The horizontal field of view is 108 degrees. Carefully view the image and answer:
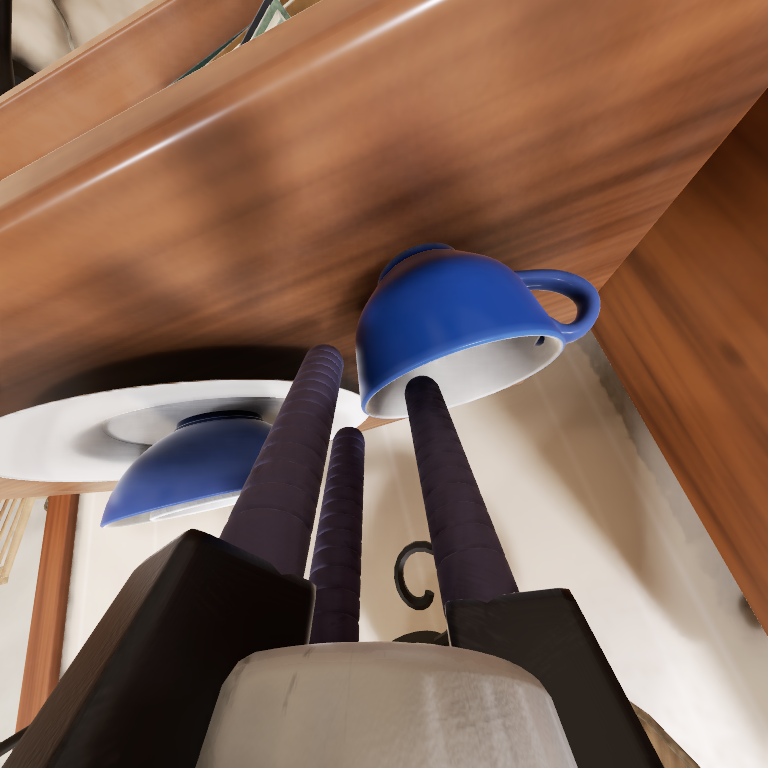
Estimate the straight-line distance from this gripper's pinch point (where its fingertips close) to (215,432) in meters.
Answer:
0.132

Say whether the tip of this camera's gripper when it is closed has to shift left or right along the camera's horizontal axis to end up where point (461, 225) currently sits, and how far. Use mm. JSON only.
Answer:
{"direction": "right", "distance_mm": 43}

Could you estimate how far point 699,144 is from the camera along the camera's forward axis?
11.2 cm

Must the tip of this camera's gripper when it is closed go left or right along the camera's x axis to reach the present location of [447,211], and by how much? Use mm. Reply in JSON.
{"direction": "right", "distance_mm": 35}

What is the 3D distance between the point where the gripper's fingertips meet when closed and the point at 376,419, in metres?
0.295

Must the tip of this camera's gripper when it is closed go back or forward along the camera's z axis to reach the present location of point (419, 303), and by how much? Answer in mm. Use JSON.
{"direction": "back", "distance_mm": 46}

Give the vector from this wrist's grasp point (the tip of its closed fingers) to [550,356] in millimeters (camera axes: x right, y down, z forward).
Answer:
(81, -16, -21)

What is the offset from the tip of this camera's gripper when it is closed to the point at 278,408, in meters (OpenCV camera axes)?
(-0.089, 0.018, 0.117)

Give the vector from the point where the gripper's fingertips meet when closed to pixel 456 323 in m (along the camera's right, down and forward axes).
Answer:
(0.032, -0.023, -0.054)

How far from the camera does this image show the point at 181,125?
70 mm

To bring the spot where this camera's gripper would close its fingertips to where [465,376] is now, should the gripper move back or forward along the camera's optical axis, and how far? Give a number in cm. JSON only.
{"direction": "forward", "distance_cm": 2.2}

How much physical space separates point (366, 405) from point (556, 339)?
74mm

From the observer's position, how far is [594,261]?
172 millimetres

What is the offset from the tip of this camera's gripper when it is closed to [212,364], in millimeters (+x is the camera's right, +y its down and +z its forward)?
(-98, -16, 32)

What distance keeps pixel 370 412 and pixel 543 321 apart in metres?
0.078

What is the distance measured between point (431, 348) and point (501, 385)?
0.082m

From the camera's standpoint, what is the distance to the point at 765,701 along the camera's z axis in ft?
1.243

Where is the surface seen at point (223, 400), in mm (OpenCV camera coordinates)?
(-122, 13, 211)

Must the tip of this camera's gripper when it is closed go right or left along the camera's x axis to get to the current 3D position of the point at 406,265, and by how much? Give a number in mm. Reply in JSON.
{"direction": "right", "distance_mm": 18}

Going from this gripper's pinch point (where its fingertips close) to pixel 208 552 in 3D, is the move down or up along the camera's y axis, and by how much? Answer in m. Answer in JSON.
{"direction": "down", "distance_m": 0.019}
